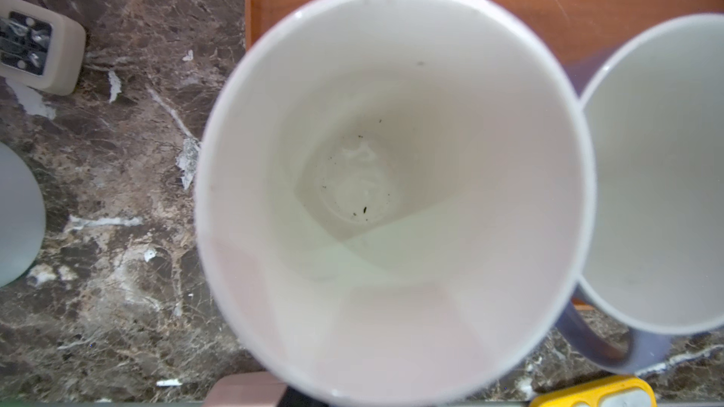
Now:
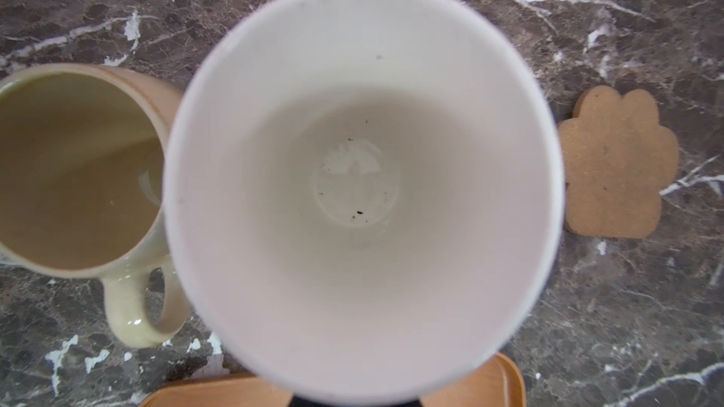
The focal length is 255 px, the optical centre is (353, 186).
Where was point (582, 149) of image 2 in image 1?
out of view
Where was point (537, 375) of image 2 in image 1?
out of view
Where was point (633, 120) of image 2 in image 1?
out of view
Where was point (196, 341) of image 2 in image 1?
out of view
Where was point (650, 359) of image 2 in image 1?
out of view
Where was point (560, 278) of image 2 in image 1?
out of view
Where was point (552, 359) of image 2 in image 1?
out of view
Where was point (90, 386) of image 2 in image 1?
out of view
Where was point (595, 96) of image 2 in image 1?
out of view
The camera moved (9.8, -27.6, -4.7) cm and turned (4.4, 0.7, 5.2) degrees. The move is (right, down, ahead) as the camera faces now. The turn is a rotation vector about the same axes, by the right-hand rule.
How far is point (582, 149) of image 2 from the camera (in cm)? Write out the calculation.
Match in image 1: out of view, so can't triangulate
Estimated depth ≈ 21.5 cm
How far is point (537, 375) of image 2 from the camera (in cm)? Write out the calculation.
Match in image 1: out of view, so can't triangulate
Estimated depth ≈ 22.1 cm
